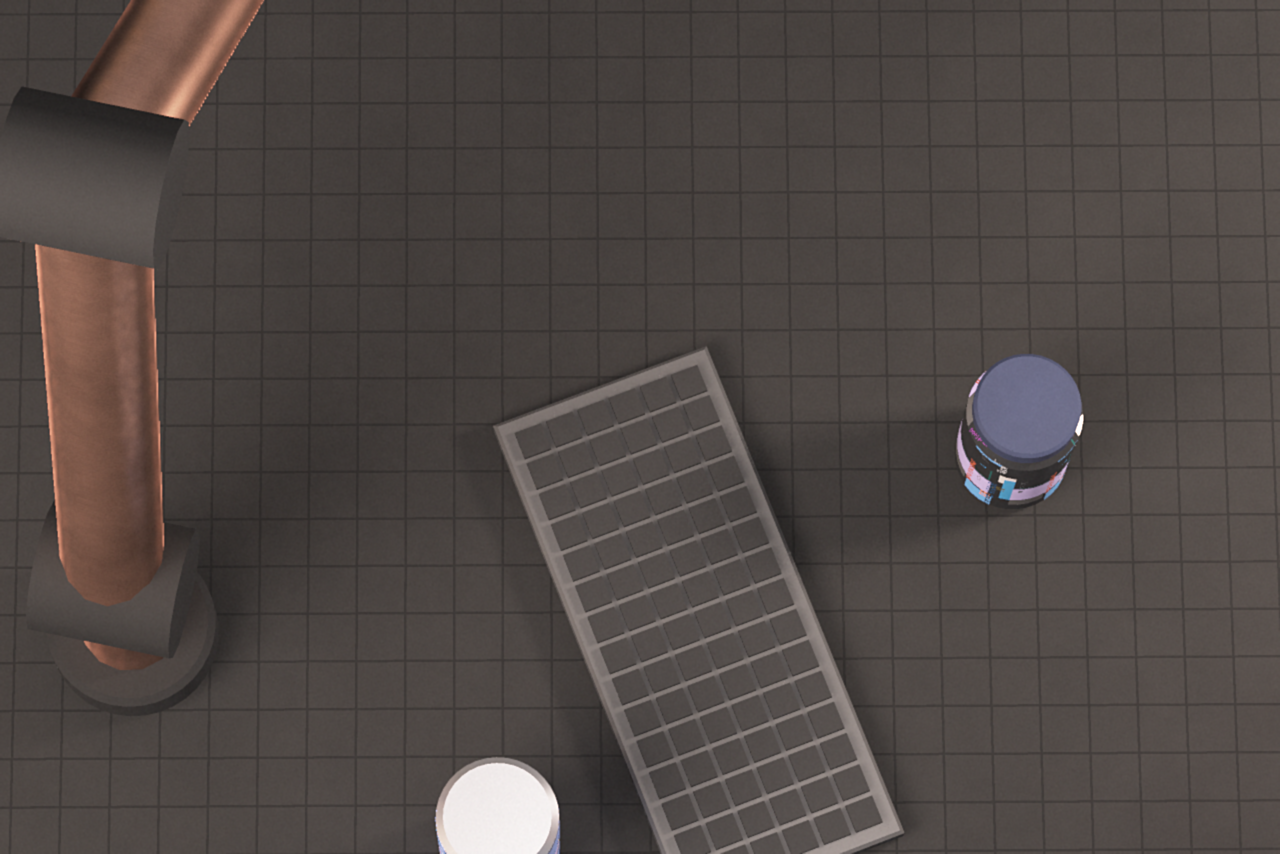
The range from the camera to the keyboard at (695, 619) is 9.5 ft.
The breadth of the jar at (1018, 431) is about 0.2 ft.
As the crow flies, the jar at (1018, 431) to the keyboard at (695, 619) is 0.7 ft.
